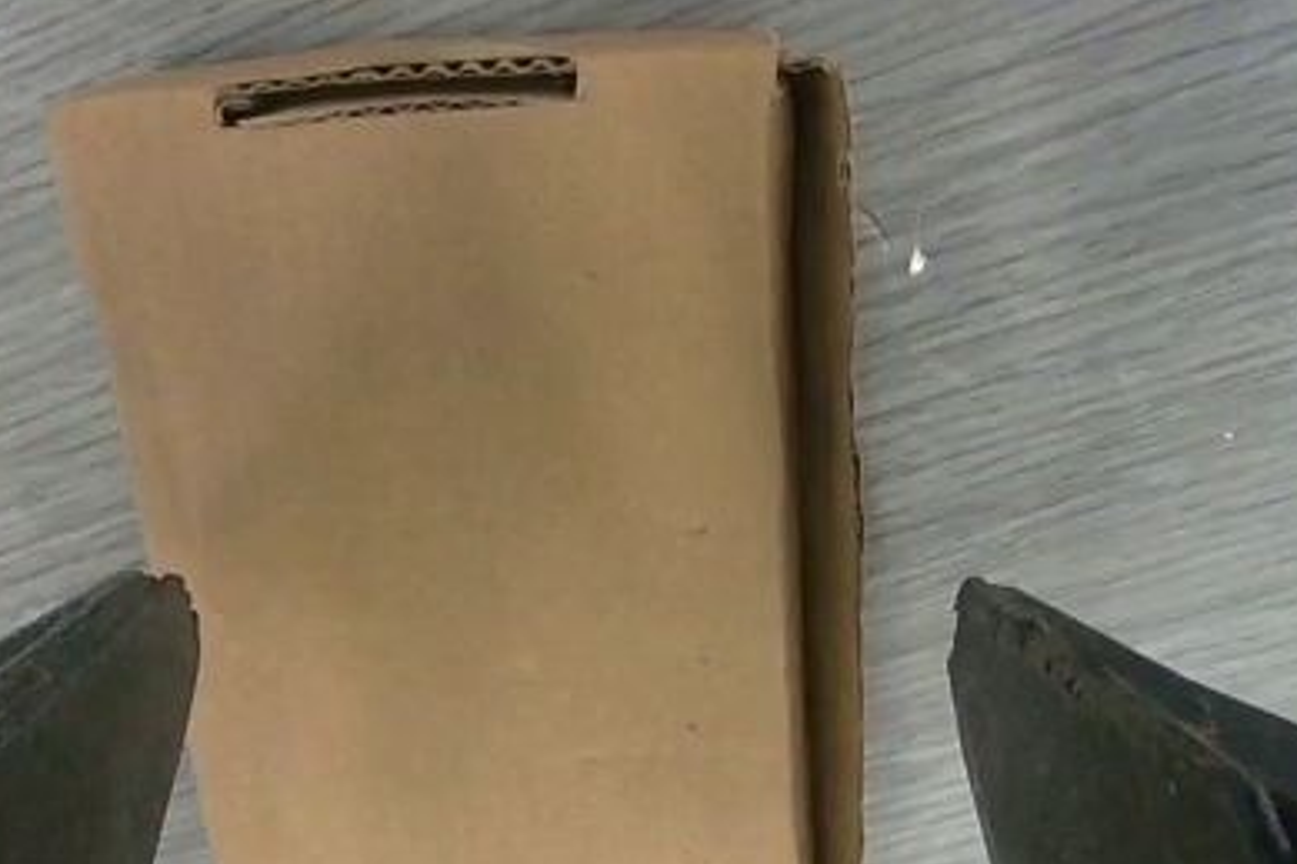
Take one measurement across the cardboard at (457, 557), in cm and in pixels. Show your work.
True size ≈ 8.6 cm
Edges: (156, 566), (860, 546)
Size in pixels = √((860 - 156)² + (566 - 546)²) = 704 px
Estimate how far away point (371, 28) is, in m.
0.17
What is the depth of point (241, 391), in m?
0.15
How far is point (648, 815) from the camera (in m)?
0.16
